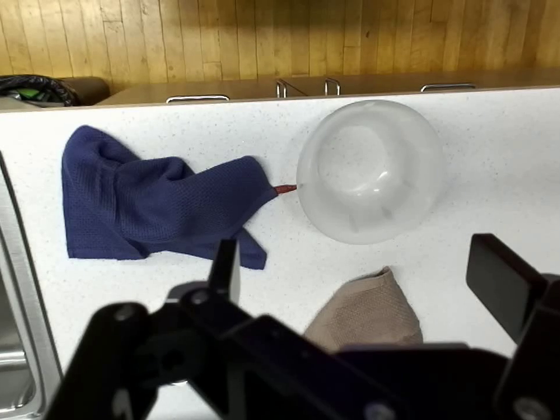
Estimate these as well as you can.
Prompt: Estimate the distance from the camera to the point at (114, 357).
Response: About 9.2 centimetres.

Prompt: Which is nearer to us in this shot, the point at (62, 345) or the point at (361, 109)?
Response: The point at (361, 109).

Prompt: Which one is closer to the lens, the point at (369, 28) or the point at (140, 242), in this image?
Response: The point at (140, 242).

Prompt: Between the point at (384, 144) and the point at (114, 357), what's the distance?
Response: About 59.5 centimetres.

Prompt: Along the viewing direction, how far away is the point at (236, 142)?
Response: About 60.8 centimetres.

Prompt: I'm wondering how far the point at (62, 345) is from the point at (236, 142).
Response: About 43.7 centimetres.

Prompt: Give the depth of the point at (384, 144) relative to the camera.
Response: About 64.1 centimetres.

